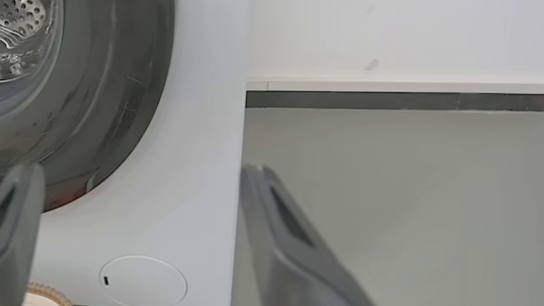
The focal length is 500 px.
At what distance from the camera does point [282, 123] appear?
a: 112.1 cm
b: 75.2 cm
a
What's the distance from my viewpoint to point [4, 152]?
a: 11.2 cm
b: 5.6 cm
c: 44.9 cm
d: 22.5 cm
c
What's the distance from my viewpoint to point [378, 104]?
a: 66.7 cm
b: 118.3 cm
b
